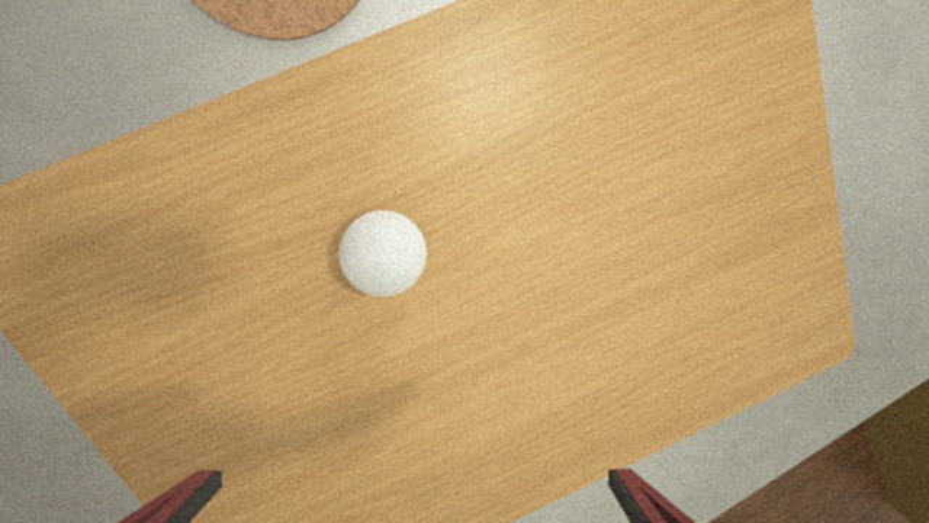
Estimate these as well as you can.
(1) Hey, is the hand aimed at the ball to within about 3 centimeters? (Y/N)
Solution: N
(2) Is the surface at x=772, y=170 on the gripper's right or left side?
Solution: right
(3) Suppose you drive the end effector forward by 20 centimeters. Would you still come up short of the ball? (Y/N)
Solution: N
(4) Find the depth of the surface at x=755, y=77. (Unit: cm) Leave out the unit.
Solution: 26.2
(5) What's the left-right and up-down distance between where the gripper is pointing and the surface at x=755, y=77 (cm)? Leave out the unit. Positive means right and up.
Solution: (18.2, 15.0)
